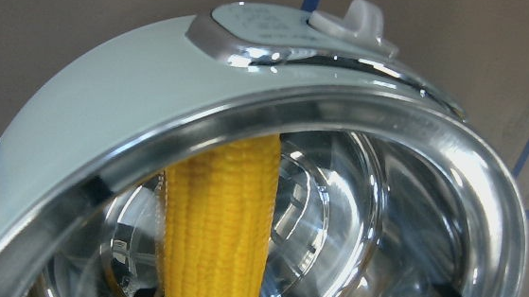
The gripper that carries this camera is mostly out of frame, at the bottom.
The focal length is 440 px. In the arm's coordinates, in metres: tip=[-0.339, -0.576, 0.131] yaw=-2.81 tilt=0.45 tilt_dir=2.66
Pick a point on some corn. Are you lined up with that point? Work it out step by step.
Corn: pixel (220, 191)
Spot straight below the gripper: (258, 238)
Error right in the image ≈ -0.015 m
Error up in the image ≈ 0.027 m
Image right, in the arm's axes = (cos(yaw), sin(yaw)) = (cos(-2.81), sin(-2.81)) = (-0.946, -0.326)
Image up, in the arm's axes = (-sin(yaw), cos(yaw)) = (0.326, -0.946)
Move = error right · image right + error up · image up = -0.015 · (-0.946, -0.326) + 0.027 · (0.326, -0.946) = (0.023, -0.021) m
Goal = tip + move = (-0.339, -0.576) + (0.023, -0.021) = (-0.316, -0.597) m
Distance to move = √(0.023² + (-0.021)²) = 0.031 m
Lined up (within 0.02 m)? 0.031 ≥ 0.02, so no
